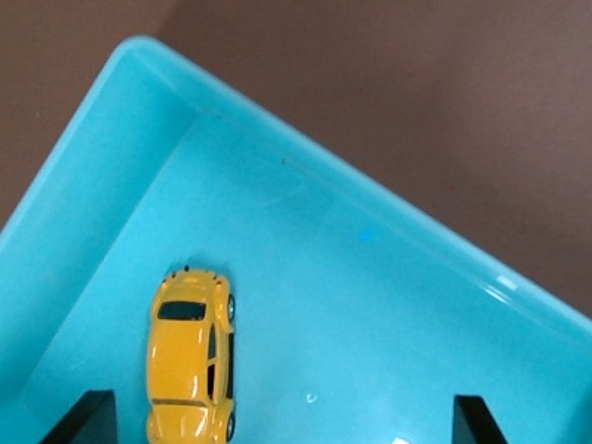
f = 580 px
Query: Is the spot at pixel <355, 300> located more distant from the camera compared to the spot at pixel <5, 287>? Answer yes or no.
Result: yes
Query: Based on this photo, what's the distance between the spot at pixel <186, 432> and the spot at pixel <523, 360>?
Result: 19.5 cm
Query: From the camera, how far is the spot at pixel <523, 360>?
Result: 32.8 cm
Query: is the camera less than 80 cm away from the spot at pixel <92, 302>
Answer yes or no.
Result: yes
Query: Could you estimate how far the spot at pixel <198, 192> is from the camera?
Result: 35.4 cm
Query: Find the distance between the spot at pixel <186, 432> and the camera.
Result: 32.6 cm
Query: How far off is the spot at pixel <88, 226> from whoever took this picture?
Result: 32.1 cm
